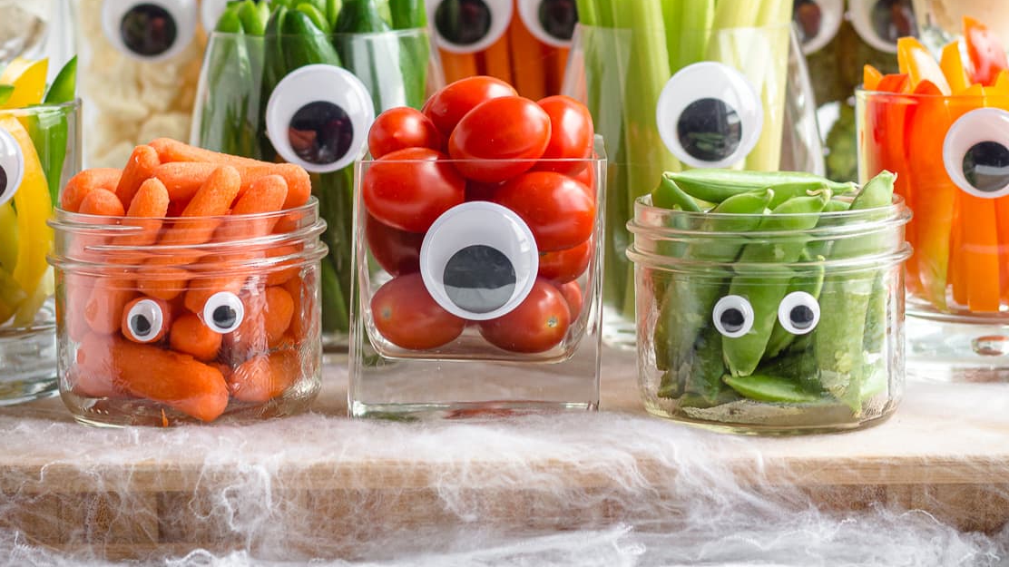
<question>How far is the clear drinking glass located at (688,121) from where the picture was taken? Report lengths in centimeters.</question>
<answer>66.2 cm</answer>
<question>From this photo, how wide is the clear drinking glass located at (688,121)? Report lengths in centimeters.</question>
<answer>8.9 cm</answer>
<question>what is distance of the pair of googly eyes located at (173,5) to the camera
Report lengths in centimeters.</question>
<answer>77.1 cm</answer>
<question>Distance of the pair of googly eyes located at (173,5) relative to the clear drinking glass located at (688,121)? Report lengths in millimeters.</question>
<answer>210 mm</answer>
